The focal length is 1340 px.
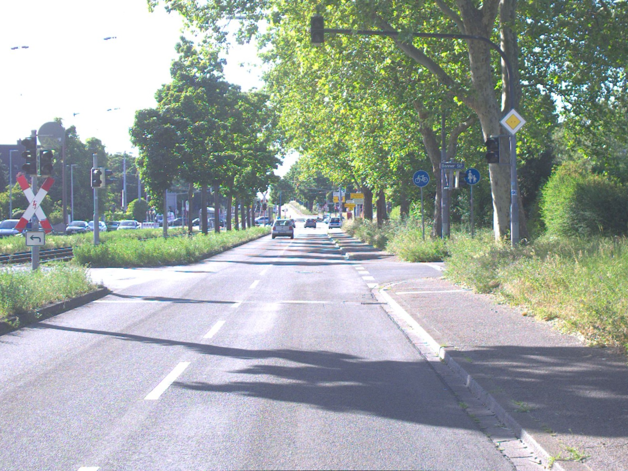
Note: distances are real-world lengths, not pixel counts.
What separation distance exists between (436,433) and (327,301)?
1454 cm

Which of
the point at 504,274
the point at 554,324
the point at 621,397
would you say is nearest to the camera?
the point at 621,397

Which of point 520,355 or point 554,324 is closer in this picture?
point 520,355

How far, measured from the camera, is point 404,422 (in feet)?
32.9

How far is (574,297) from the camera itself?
17817mm

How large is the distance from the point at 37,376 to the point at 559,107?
3323 cm

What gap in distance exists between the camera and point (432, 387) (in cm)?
1189

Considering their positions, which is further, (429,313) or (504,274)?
(504,274)

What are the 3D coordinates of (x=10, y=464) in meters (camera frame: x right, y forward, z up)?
(-1.85, 8.20, -1.38)

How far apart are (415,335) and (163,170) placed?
33.3m

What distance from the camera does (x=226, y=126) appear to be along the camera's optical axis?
5876 cm

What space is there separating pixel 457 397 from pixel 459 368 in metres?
2.20

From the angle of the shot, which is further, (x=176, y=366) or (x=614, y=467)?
(x=176, y=366)

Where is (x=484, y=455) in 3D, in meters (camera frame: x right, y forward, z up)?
(1.09, 8.63, -1.40)

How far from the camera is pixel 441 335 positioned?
16.3 meters

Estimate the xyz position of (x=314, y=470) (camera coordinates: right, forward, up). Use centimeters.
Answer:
(0, 803, -140)

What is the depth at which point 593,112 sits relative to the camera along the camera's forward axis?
4929 cm

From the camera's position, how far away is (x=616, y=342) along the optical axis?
47.2 feet

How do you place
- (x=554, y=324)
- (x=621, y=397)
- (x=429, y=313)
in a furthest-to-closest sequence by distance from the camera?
1. (x=429, y=313)
2. (x=554, y=324)
3. (x=621, y=397)

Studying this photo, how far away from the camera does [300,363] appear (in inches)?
543

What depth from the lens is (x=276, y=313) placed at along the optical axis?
20.8m

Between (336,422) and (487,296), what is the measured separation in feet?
43.5

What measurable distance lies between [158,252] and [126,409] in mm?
31417
